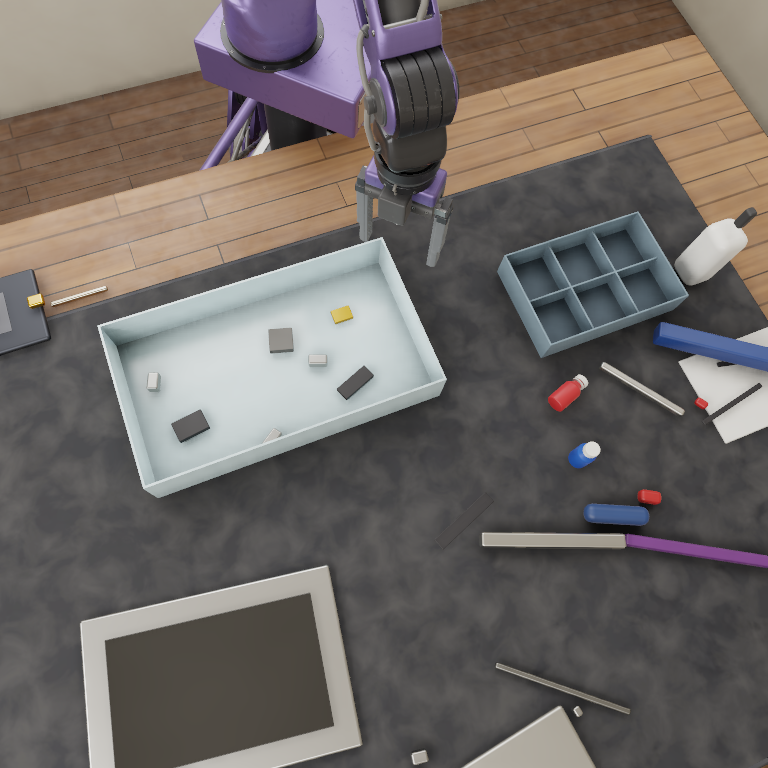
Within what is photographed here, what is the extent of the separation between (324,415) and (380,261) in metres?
0.261

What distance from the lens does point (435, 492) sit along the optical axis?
0.900 meters

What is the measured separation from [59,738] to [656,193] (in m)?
1.185

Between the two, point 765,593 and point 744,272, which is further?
point 744,272

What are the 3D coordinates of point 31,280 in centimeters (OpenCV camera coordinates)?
(-52.7, -15.5, 95.8)

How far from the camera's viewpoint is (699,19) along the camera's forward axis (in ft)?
7.216

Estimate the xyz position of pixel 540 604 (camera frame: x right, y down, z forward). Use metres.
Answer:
(0.209, 0.295, 0.858)

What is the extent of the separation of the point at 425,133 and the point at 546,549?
0.571 meters

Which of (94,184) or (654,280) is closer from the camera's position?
(654,280)

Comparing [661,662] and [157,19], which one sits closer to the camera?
[661,662]

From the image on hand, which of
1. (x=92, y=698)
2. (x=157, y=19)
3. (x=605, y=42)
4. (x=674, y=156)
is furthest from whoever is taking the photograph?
(x=605, y=42)

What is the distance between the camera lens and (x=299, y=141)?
119.9cm

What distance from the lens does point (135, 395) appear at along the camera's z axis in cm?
91.6

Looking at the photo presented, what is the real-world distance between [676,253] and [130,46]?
5.453 ft

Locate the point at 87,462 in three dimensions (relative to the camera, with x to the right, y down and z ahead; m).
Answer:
(-0.408, 0.108, 0.883)

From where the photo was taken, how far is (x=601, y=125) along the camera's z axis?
1152 mm

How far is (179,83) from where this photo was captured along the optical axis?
2020 millimetres

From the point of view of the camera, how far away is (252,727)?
2.553ft

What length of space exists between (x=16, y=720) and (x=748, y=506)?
1006mm

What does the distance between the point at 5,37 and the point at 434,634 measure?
187.2 centimetres

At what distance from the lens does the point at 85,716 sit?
780mm

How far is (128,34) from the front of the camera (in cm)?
184.0

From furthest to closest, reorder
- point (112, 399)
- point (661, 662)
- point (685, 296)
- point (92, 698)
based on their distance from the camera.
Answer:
point (685, 296) → point (112, 399) → point (661, 662) → point (92, 698)
